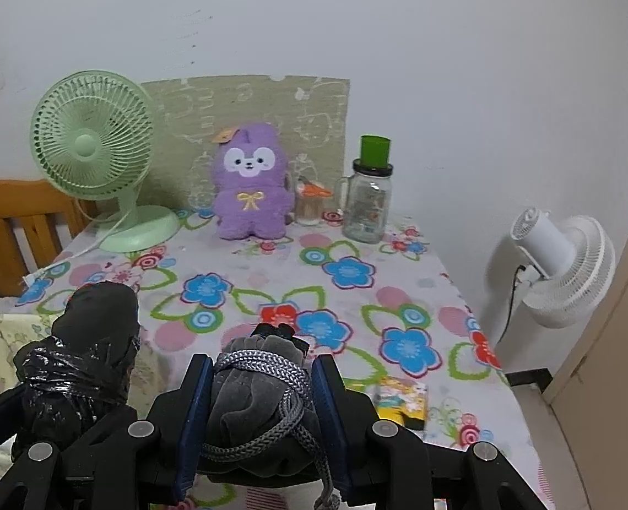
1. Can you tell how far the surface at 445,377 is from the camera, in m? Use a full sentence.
Looking through the camera, the surface at 445,377 is about 0.360 m away.
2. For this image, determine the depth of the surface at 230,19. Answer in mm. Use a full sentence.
The camera is separated from the surface at 230,19 by 519 mm.
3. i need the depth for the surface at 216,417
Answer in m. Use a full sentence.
The distance between the lens and the surface at 216,417 is 0.099 m.
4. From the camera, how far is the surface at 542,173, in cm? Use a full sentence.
The surface at 542,173 lies at roughly 72.8 cm from the camera.
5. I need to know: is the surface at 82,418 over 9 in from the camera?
no
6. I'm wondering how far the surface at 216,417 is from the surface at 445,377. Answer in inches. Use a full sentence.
The direct distance between the surface at 445,377 and the surface at 216,417 works out to 13.1 in.
